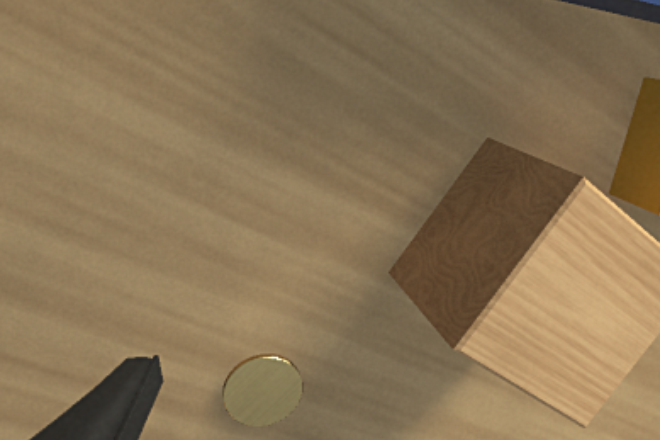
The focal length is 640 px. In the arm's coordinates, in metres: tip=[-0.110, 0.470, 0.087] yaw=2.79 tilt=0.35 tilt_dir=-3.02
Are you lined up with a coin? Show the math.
Coin: pixel (262, 389)
Going straight down, the gripper lands at: (340, 245)
Offset right in the image ≈ -0.023 m
Offset up in the image ≈ -0.039 m
Image right, in the arm's axes = (cos(yaw), sin(yaw)) = (cos(2.79), sin(2.79)) = (-0.939, 0.344)
Image up, in the arm's axes = (-sin(yaw), cos(yaw)) = (-0.344, -0.939)
Move = offset right × image right + offset up × image up = -0.023 × (-0.939, 0.344) + (-0.039) × (-0.344, -0.939) = (0.035, 0.029) m
New position = tip + move = (-0.110, 0.470) + (0.035, 0.029) = (-0.075, 0.499) m
Distance to move = √(0.035² + 0.029²) = 0.045 m
Lined up (within 0.02 m)? 0.045 ≥ 0.02, so no
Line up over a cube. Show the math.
Cube: pixel (542, 279)
Going straight down, the gripper lands at: (340, 245)
Offset right in the image ≈ 0.032 m
Offset up in the image ≈ 0.004 m
Image right, in the arm's axes = (cos(yaw), sin(yaw)) = (cos(2.79), sin(2.79)) = (-0.939, 0.344)
Image up, in the arm's axes = (-sin(yaw), cos(yaw)) = (-0.344, -0.939)
Move = offset right × image right + offset up × image up = 0.032 × (-0.939, 0.344) + 0.004 × (-0.344, -0.939) = (-0.031, 0.007) m
New position = tip + move = (-0.110, 0.470) + (-0.031, 0.007) = (-0.141, 0.477) m
Distance to move = √((-0.031)² + 0.007²) = 0.032 m
Lined up before moving (within 0.02 m)? 0.032 ≥ 0.02, so no
